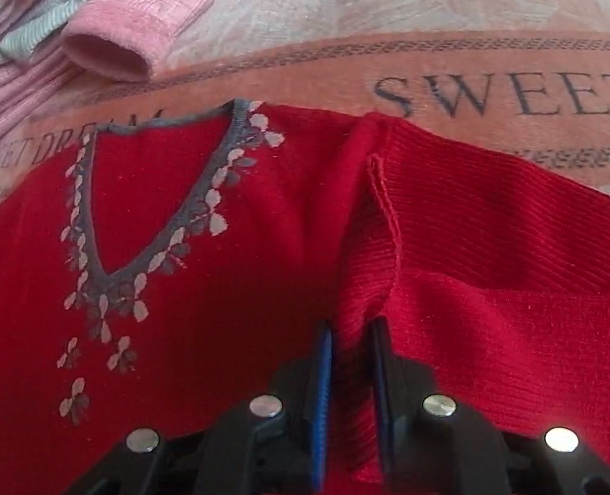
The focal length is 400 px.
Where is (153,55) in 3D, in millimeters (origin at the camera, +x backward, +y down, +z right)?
(-312, -170, -142)

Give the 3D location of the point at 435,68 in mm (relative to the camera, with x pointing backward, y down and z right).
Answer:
(-236, -120, 85)

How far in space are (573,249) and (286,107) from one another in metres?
0.187

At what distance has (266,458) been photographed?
6.9 cm

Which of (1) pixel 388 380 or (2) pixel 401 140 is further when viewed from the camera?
(2) pixel 401 140

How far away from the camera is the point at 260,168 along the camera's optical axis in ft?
0.751

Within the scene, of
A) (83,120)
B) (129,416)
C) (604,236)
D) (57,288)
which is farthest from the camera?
(83,120)

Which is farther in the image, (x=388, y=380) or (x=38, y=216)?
(x=38, y=216)

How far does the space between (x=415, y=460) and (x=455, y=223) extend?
0.133m

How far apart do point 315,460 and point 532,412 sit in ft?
0.318

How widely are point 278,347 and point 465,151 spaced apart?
0.450 feet

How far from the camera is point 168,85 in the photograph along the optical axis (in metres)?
0.324

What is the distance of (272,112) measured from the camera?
246 mm

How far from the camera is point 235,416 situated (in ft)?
0.243

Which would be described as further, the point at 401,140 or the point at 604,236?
the point at 401,140

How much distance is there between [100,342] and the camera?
8.78 inches

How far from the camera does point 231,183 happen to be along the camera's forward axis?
9.06 inches

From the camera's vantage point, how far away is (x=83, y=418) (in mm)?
202

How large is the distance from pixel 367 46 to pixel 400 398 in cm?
26.0

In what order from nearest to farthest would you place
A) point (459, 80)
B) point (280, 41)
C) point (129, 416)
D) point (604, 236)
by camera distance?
point (604, 236)
point (129, 416)
point (459, 80)
point (280, 41)

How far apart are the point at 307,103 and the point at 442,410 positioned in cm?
22.5

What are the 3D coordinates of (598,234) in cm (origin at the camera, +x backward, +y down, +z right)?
(-15.1, -0.5, 13.8)

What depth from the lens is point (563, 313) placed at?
0.462 ft
